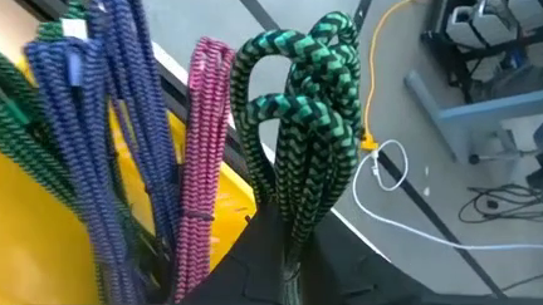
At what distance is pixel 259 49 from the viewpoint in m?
0.087

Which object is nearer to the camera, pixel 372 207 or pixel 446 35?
pixel 372 207

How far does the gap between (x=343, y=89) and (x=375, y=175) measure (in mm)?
1944

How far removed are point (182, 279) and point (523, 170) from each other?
12.565 ft

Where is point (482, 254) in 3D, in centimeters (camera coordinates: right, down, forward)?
(133.8, 65.0, 267.3)

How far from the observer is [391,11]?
2.267 m

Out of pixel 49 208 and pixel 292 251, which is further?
pixel 49 208

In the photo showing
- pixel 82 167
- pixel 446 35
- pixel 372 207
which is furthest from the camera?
pixel 446 35

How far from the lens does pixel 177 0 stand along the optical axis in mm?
1316

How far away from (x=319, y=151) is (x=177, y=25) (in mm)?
1324

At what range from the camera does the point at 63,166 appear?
5.76 inches

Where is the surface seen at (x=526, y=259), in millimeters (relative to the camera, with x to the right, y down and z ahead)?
(1926, 812, 3194)

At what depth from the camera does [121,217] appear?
16.0cm

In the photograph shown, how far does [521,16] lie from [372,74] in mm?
885

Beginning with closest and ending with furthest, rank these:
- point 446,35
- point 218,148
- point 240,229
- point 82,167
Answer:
point 82,167
point 218,148
point 240,229
point 446,35

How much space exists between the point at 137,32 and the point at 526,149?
3484mm

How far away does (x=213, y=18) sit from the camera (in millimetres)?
1406

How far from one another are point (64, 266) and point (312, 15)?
173.7 cm

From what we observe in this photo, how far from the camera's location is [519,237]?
3.177m

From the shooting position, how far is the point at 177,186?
186mm

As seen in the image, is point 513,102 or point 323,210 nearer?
point 323,210

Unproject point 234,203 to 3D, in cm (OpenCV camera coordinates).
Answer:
(-2.1, 2.9, 22.9)

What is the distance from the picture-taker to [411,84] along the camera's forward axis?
2275 millimetres
